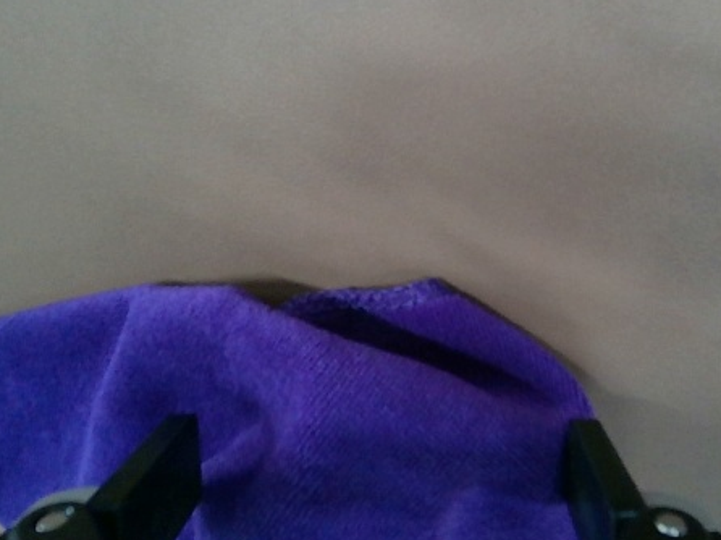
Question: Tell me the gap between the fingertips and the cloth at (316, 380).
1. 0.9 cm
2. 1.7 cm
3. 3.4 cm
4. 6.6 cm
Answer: 3.

